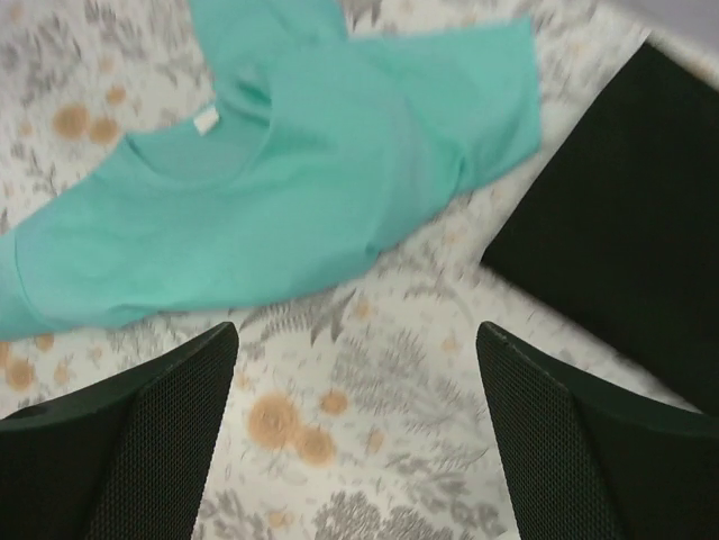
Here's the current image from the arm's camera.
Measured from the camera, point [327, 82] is 382 mm away.
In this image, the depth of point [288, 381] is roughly 377 mm.
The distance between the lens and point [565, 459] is 86 mm.
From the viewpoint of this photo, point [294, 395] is 374 mm away.
